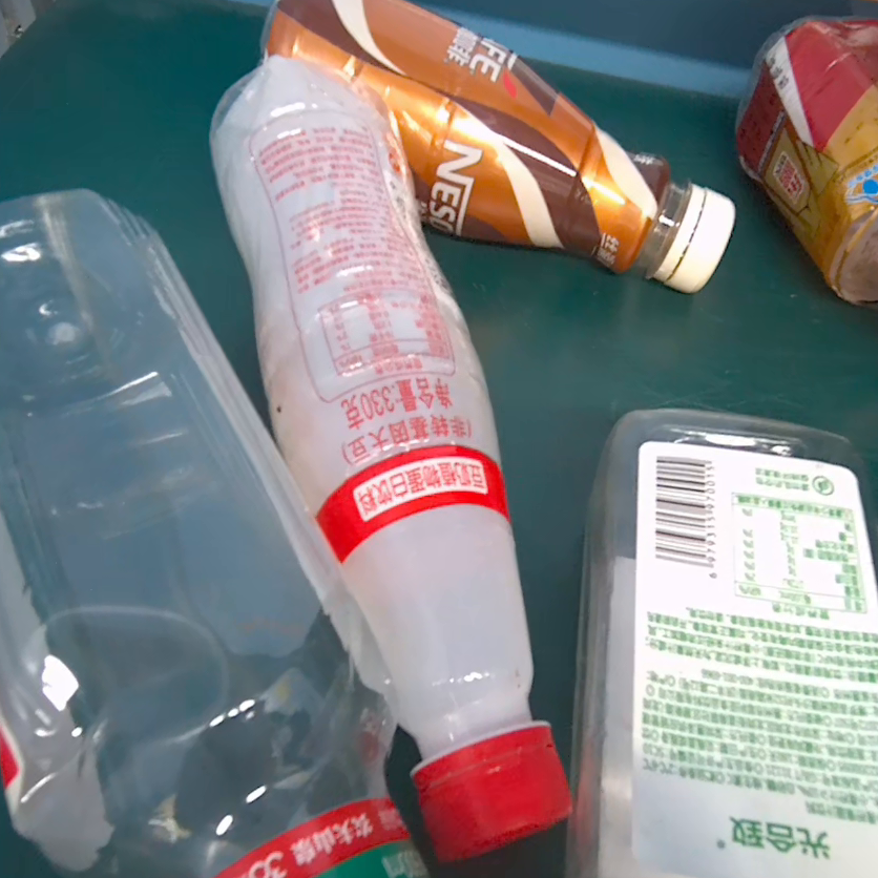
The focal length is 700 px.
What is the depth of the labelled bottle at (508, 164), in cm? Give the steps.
Real size ≈ 16.2 cm
Endpoints: (273, 4), (693, 290)
Apparent size = √((693 − 273)² + (290 − 4)²) = 508 px
Distance from the camera = focal length × real size / apparent size = 700 × 16.2 / 508 = 22.3 cm
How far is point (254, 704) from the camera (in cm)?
10.6
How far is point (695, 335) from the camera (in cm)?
25.1
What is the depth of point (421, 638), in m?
0.140
